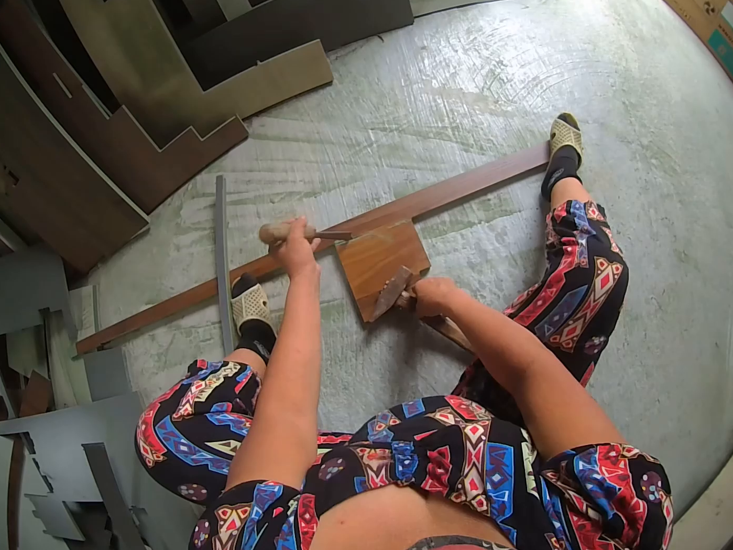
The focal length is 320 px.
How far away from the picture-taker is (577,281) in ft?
1.103

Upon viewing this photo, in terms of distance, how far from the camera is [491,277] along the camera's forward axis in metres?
0.652

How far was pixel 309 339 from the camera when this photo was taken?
0.434 metres

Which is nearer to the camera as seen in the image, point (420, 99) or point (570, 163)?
point (570, 163)

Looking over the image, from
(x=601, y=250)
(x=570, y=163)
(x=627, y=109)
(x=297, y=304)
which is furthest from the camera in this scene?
(x=627, y=109)

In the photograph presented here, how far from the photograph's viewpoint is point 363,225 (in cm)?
67.7

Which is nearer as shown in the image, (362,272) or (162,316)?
(362,272)

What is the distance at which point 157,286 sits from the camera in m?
0.743

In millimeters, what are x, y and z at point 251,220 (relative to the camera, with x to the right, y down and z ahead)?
(-276, -128, 733)

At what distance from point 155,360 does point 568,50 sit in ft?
5.234

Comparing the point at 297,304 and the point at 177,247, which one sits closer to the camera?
the point at 297,304

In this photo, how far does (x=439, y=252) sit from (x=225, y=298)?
1.567 ft

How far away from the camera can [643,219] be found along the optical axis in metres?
0.626

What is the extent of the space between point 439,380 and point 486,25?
105.6cm

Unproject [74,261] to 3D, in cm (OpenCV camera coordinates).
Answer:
(-103.7, -1.6, 79.2)

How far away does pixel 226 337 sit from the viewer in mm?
665

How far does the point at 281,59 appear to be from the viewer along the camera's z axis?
0.676 metres

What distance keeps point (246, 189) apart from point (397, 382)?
0.577m

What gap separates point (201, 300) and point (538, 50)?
4.036 ft

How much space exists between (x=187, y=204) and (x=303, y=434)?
2.314ft

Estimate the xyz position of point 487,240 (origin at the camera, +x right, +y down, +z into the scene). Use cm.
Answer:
(26.3, -7.1, 66.4)

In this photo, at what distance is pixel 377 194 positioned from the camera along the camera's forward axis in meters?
0.704

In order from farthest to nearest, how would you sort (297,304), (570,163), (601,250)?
(570,163)
(297,304)
(601,250)
